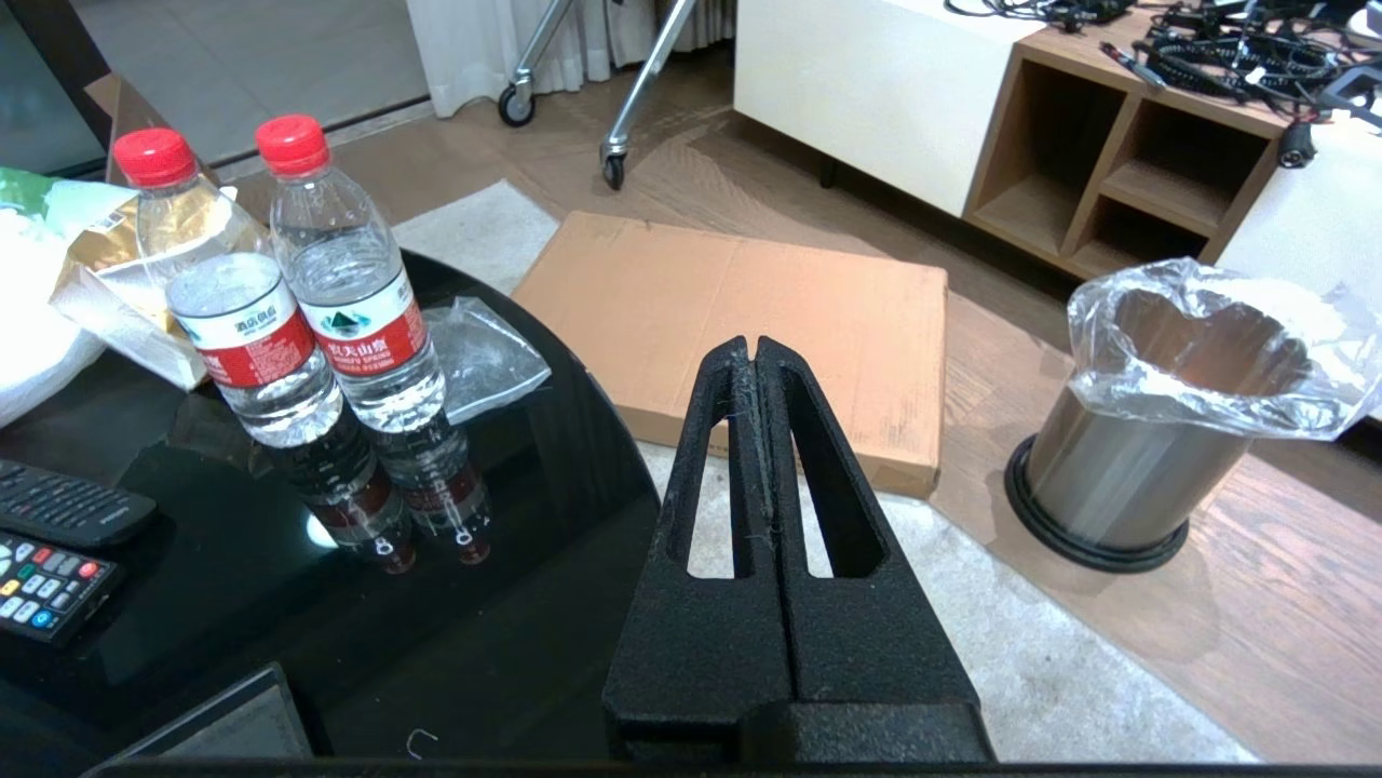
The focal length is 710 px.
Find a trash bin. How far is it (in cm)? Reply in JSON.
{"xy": [1225, 358], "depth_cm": 81.9}
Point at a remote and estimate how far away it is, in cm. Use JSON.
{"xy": [59, 509], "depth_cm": 42.9}
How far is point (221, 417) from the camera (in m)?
0.498
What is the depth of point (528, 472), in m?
0.460
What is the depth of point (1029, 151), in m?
1.247
